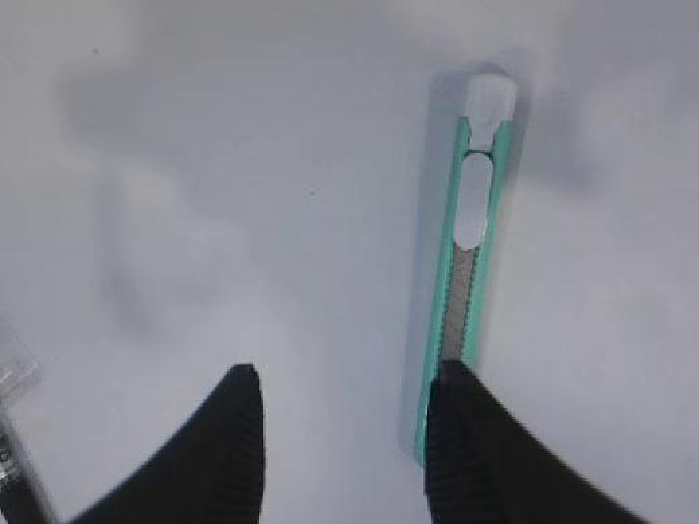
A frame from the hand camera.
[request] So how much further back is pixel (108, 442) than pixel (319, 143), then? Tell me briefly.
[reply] Roughly 4.1 centimeters.
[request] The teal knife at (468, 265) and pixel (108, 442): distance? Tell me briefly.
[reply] About 15.0 centimeters, straight-line.
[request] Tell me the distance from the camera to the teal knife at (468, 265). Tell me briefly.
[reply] It's roughly 19.7 centimeters from the lens.
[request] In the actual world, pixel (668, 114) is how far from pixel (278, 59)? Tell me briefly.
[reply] 11.5 centimeters or so.
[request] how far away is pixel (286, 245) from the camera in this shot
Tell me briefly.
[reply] 21.7 centimeters or so.
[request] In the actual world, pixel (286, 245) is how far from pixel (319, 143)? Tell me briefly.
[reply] They're about 3.5 centimeters apart.
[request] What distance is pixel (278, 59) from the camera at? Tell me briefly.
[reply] Approximately 20.5 centimeters.
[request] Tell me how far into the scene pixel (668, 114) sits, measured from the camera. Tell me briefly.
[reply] Its depth is about 18.5 centimeters.
